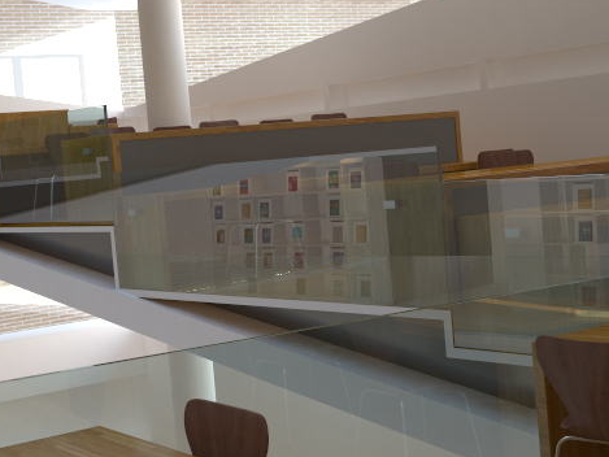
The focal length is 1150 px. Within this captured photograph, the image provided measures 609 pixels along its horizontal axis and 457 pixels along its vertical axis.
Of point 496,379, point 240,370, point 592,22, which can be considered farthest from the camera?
point 592,22

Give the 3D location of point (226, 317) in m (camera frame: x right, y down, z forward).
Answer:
(-0.47, 0.54, 6.94)

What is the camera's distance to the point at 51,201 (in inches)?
320

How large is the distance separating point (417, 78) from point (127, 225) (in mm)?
4603

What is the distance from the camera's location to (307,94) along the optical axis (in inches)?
495

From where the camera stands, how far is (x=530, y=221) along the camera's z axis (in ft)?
16.6

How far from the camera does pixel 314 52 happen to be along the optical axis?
12.0 metres

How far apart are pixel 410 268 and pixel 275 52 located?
7.52m

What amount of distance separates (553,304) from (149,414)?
1.65 m

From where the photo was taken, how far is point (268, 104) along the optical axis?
13.2m

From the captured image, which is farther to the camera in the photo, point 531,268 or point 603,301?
point 531,268

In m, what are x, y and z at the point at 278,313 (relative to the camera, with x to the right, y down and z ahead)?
(-0.15, 0.49, 6.74)

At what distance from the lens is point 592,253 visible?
483 cm

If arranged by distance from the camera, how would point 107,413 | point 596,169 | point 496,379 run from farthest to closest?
1. point 596,169
2. point 496,379
3. point 107,413

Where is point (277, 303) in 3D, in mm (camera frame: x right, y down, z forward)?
(-153, 410, 6368)

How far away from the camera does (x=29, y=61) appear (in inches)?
585

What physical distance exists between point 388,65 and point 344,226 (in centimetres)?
550

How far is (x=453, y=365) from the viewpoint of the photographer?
13.3ft

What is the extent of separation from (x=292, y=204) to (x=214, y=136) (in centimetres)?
198

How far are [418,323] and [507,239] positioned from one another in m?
1.31

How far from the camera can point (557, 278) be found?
498 cm

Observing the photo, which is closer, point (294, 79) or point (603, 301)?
point (603, 301)

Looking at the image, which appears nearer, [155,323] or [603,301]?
[603,301]
